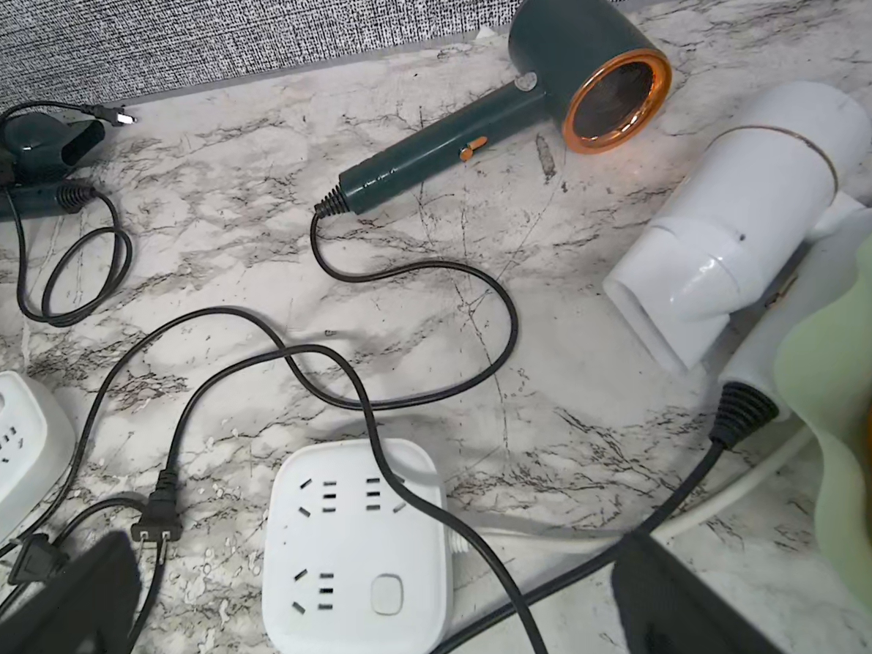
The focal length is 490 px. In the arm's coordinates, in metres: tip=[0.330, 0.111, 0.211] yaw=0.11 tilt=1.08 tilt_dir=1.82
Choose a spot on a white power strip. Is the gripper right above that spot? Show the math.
White power strip: pixel (348, 590)
Where the gripper would land: (478, 615)
Offset right in the picture ≈ -0.062 m
Offset up in the picture ≈ 0.009 m
Picture right, in the arm's axes = (cos(yaw), sin(yaw)) = (cos(0.11), sin(0.11)) = (0.994, 0.110)
Picture up, in the arm's axes = (-sin(yaw), cos(yaw)) = (-0.110, 0.994)
Move = offset right × picture right + offset up × picture up = -0.062 × (0.994, 0.110) + 0.009 × (-0.110, 0.994) = (-0.063, 0.002) m
New position = tip + move = (0.330, 0.111) + (-0.063, 0.002) = (0.267, 0.113) m
Length of the move = √((-0.063)² + 0.002²) = 0.063 m
Lined up (within 0.02 m)? 0.063 ≥ 0.02, so no
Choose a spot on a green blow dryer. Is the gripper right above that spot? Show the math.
Green blow dryer: pixel (569, 49)
Where the gripper would land: (478, 615)
Offset right in the picture ≈ 0.102 m
Offset up in the picture ≈ 0.304 m
Picture right, in the arm's axes = (cos(yaw), sin(yaw)) = (cos(0.11), sin(0.11)) = (0.994, 0.110)
Picture up, in the arm's axes = (-sin(yaw), cos(yaw)) = (-0.110, 0.994)
Move = offset right × picture right + offset up × picture up = 0.102 × (0.994, 0.110) + 0.304 × (-0.110, 0.994) = (0.068, 0.313) m
New position = tip + move = (0.330, 0.111) + (0.068, 0.313) = (0.398, 0.424) m
Length of the move = √(0.068² + 0.313²) = 0.320 m
Lined up (within 0.02 m)? 0.320 ≥ 0.02, so no
